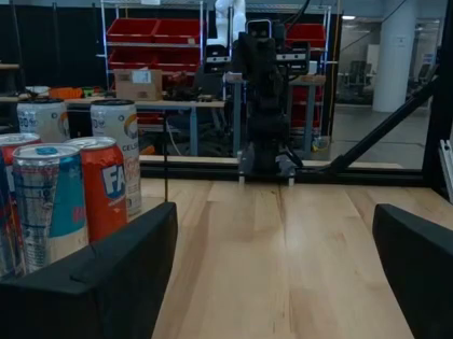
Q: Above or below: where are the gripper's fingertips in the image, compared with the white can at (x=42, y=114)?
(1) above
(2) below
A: (2) below
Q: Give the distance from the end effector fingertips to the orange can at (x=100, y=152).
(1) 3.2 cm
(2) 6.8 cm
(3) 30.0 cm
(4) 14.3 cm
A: (3) 30.0 cm
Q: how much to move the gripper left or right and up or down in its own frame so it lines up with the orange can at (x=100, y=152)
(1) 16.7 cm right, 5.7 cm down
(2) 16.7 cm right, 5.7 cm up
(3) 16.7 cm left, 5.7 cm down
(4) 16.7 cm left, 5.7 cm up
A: (3) 16.7 cm left, 5.7 cm down
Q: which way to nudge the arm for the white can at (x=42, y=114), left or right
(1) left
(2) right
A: (1) left
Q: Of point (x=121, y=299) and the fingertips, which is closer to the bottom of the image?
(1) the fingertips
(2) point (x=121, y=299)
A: (2) point (x=121, y=299)
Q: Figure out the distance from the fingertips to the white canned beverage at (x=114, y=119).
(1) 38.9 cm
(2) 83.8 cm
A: (1) 38.9 cm
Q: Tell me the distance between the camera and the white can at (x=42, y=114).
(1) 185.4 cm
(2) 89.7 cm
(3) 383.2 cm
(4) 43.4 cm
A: (4) 43.4 cm
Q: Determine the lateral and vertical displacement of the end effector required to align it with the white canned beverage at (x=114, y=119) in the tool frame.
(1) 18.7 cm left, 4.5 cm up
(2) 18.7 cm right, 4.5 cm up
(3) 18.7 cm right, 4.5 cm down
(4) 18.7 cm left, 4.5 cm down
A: (4) 18.7 cm left, 4.5 cm down
